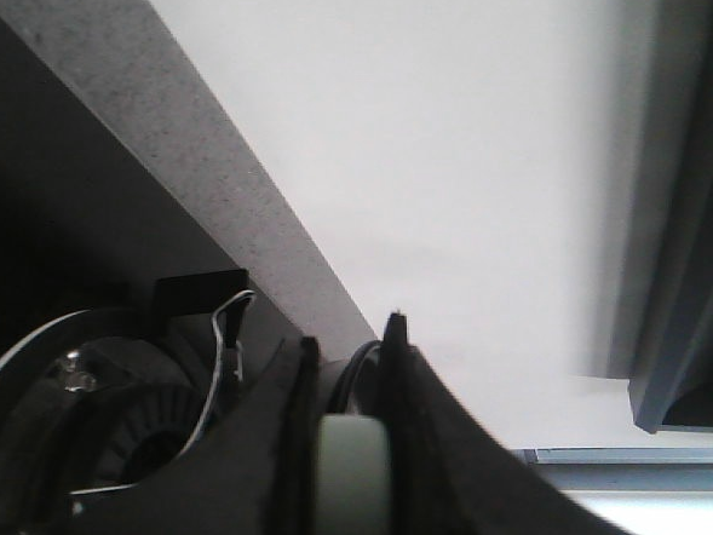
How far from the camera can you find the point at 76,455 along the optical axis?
217 millimetres

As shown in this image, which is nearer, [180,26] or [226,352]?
[226,352]

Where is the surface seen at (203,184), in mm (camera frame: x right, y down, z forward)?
(-97, -53, 378)

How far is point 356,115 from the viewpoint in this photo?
409mm

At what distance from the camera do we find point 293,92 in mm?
396

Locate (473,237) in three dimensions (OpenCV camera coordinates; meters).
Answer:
(0.106, -0.027, 0.533)

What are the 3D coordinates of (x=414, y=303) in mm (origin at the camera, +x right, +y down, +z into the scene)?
(65, 40, 663)

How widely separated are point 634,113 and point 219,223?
28.1cm

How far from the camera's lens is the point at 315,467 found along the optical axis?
9.4 centimetres

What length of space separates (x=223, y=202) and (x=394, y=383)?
31.1cm

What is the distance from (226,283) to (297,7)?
0.17 meters

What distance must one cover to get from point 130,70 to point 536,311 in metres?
0.49

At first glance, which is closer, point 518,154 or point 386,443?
point 386,443

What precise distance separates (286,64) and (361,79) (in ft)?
0.16

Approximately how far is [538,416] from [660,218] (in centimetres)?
56.0

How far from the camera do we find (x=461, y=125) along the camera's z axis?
0.41 meters

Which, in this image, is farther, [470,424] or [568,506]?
[470,424]

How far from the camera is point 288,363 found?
0.366ft

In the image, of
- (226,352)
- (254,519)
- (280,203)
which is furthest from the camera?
(280,203)

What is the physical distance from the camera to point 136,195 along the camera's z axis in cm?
30.4

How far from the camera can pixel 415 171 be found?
458mm

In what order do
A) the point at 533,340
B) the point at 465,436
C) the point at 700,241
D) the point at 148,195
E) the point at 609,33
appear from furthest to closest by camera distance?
the point at 533,340 → the point at 700,241 → the point at 609,33 → the point at 148,195 → the point at 465,436

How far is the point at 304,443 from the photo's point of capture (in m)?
0.09
